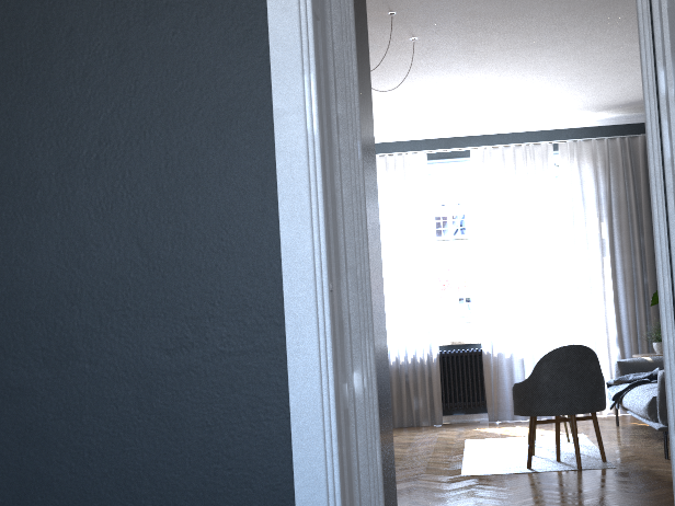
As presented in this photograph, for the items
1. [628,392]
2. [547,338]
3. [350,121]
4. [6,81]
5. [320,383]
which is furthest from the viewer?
[547,338]

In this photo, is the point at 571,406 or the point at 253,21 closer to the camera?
the point at 253,21

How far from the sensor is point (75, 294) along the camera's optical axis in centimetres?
245

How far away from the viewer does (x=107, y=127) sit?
97.4 inches

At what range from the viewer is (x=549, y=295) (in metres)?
9.60

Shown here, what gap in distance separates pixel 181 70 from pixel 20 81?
411 mm

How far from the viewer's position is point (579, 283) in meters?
9.54

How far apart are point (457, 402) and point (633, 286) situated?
83.1 inches

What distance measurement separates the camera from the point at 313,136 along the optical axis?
2.39 m

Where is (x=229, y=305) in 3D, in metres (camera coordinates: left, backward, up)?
(0.26, -2.40, -0.13)

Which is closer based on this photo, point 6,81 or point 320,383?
point 320,383

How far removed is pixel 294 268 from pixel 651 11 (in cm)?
167

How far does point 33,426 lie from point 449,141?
800 cm

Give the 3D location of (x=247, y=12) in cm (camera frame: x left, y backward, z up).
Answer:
(22, -244, 59)

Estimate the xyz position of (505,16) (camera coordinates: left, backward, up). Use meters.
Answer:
(-1.11, -6.41, 1.56)

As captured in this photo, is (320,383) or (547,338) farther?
(547,338)

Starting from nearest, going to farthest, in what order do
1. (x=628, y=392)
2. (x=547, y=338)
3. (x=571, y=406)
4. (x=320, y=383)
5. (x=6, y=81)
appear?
(x=320, y=383), (x=6, y=81), (x=571, y=406), (x=628, y=392), (x=547, y=338)

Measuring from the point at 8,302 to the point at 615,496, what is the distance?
146 inches

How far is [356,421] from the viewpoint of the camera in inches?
127

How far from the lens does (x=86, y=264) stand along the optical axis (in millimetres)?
2455

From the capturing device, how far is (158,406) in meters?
2.40

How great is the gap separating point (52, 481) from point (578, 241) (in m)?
7.81

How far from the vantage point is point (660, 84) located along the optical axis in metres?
3.17
